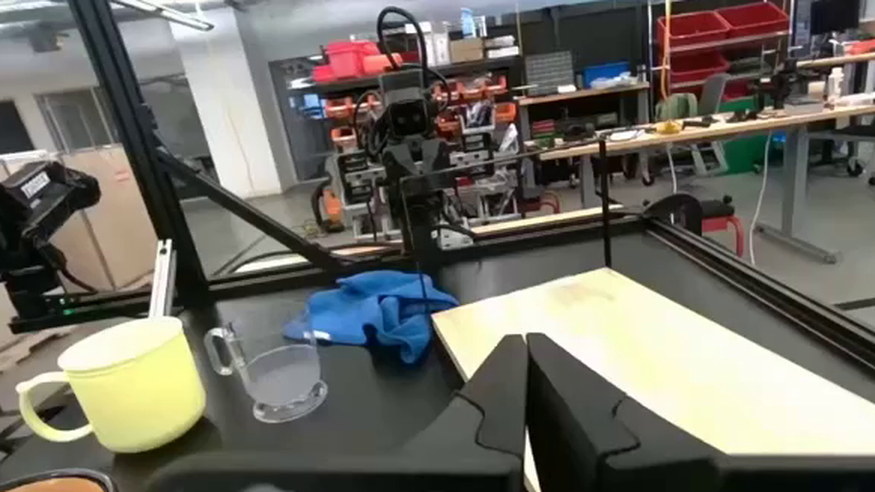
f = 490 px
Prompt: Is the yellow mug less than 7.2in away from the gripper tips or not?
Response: No.

